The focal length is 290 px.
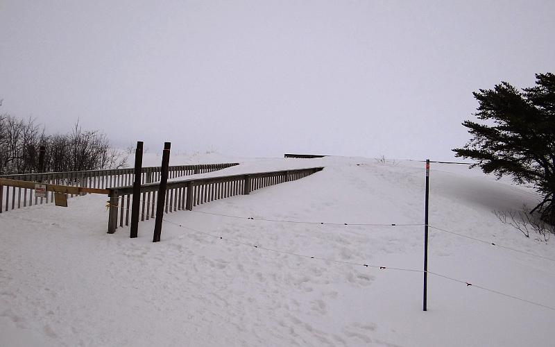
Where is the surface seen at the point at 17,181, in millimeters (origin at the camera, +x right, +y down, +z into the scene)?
(-6485, 199, 7234)

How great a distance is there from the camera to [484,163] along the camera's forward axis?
12.8 meters

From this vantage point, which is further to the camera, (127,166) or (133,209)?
(127,166)

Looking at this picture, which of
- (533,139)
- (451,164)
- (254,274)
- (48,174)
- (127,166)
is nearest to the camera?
(254,274)

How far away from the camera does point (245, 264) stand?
5.23 m

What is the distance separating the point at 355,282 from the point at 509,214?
9.45m

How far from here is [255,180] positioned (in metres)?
10.8

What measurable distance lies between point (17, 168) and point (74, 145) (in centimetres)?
263

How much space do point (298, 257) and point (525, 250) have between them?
619 centimetres

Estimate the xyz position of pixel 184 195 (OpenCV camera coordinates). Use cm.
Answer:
(-256, 60, 795)

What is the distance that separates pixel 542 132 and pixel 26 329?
15.3 meters

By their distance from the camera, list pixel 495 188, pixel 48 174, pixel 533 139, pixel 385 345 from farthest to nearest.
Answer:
1. pixel 495 188
2. pixel 533 139
3. pixel 48 174
4. pixel 385 345

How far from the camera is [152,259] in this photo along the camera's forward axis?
5145mm

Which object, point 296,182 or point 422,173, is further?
point 422,173

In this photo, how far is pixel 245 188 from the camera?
10.1 m

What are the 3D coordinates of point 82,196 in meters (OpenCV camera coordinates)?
(-6.84, 0.82, 10.19)

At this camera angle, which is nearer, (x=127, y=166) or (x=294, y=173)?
(x=294, y=173)

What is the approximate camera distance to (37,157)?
1509 cm

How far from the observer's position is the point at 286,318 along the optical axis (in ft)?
12.1

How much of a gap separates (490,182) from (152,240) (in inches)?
689

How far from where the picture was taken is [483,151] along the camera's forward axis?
12.5 meters

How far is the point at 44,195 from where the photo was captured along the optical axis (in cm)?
703

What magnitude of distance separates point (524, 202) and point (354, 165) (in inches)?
299
